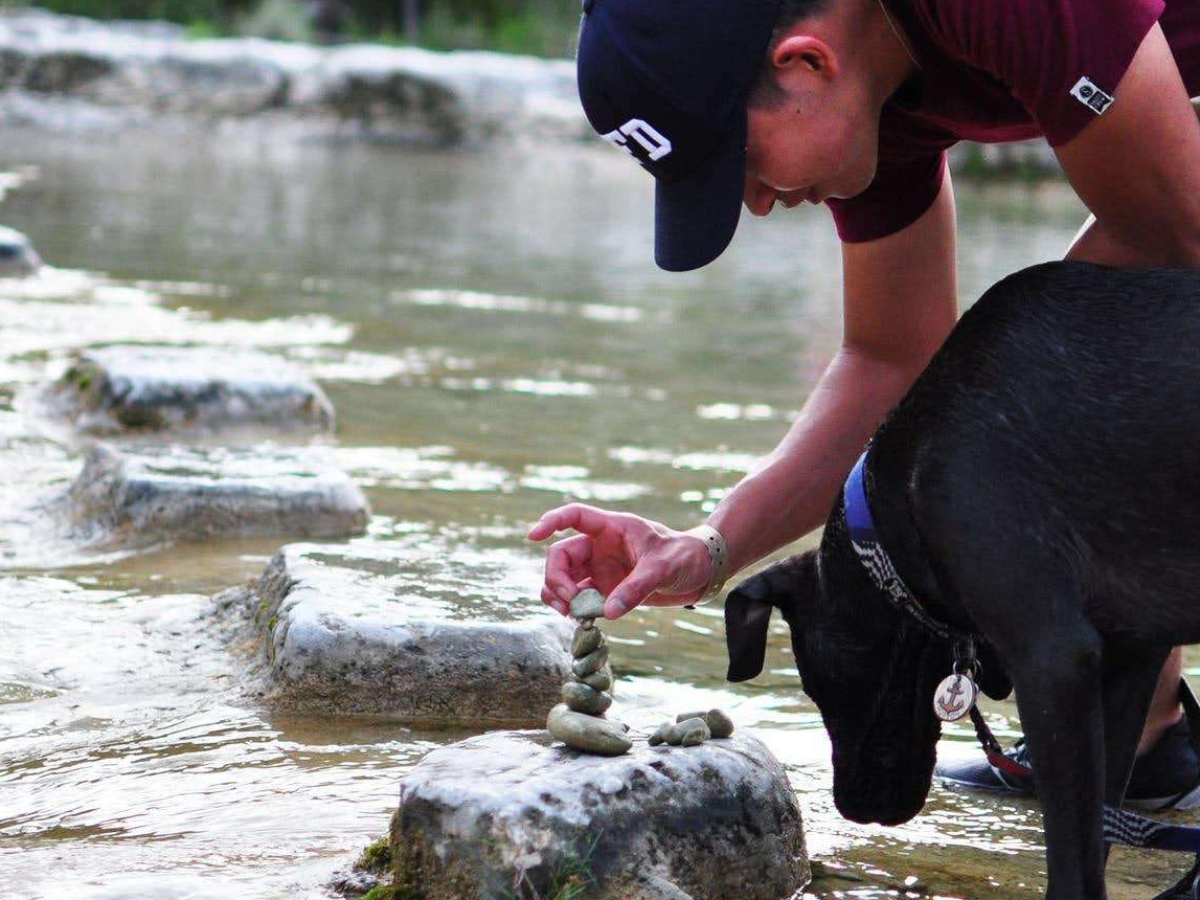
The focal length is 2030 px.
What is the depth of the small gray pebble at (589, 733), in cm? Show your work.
Edge pixels: (546, 720), (631, 747)
Actual size ≈ 10.5 cm
Apparent size = √((631 − 546)² + (747 − 720)²) = 89 px
Distance from the camera = focal length × actual size ÷ apparent size = 2030 × 10.5 ÷ 89 = 239.5 cm
